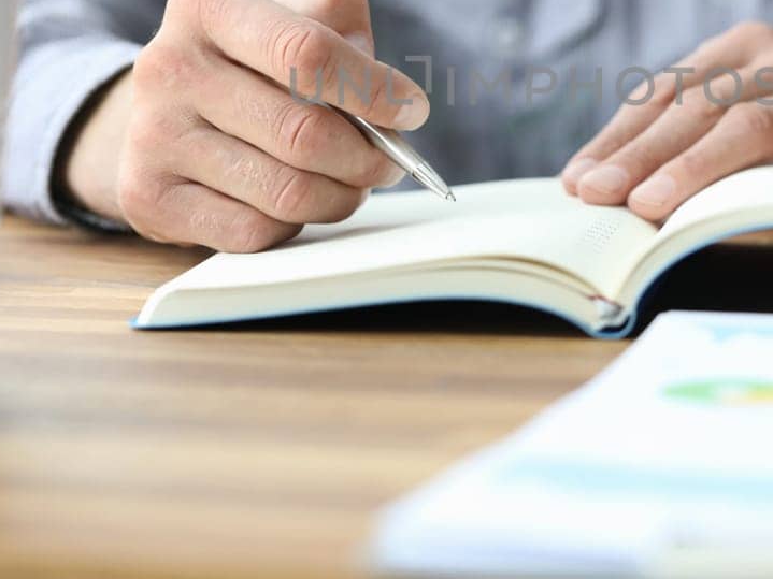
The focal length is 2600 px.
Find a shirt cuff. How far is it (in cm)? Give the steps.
Location: (52, 117)
Endpoints: (25, 215), (83, 35)
Size in pixels = sqrt((83 - 25)^2 + (215 - 35)^2) = 189 px
Real size ≈ 6.5 cm
Depth = focal length * real size / size in pixels = 2600 * 6.5 / 189 = 89.4 cm
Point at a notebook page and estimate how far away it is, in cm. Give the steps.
Location: (443, 237)
Endpoints: (174, 281), (649, 223)
Size in pixels = sqrt((649 - 174)^2 + (281 - 223)^2) = 479 px
Real size ≈ 13.6 cm
Depth = focal length * real size / size in pixels = 2600 * 13.6 / 479 = 73.8 cm
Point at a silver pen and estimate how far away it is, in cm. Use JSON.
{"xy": [383, 135], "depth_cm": 77.3}
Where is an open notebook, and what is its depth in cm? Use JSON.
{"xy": [568, 249], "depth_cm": 71.6}
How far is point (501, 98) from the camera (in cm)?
117.2
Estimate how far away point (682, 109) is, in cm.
82.1
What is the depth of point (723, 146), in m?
0.801
